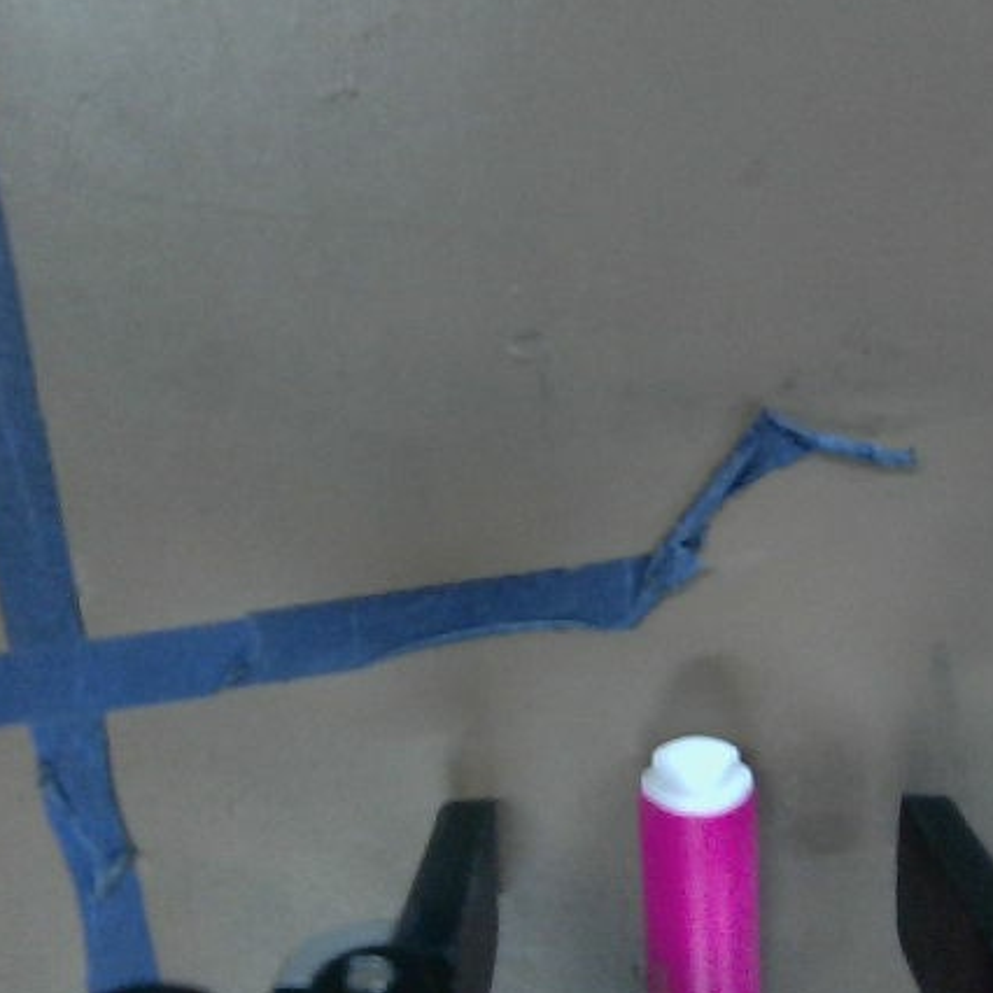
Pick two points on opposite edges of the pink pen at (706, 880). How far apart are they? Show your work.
True size ≈ 1.5 cm
Edges: (645, 882), (757, 880)
Size in the image = √((757 − 645)² + (882 − 880)²) = 112 px
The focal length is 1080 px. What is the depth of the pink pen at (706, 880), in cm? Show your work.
Distance = focal length × true size / size in the image = 1080 × 1.5 / 112 = 14.5 cm
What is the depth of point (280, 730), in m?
0.147
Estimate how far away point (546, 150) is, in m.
0.140
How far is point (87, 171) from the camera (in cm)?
13.6
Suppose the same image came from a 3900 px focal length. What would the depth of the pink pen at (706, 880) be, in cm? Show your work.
Distance = focal length × true size / size in the image = 3900 × 1.5 / 112 = 52.2 cm
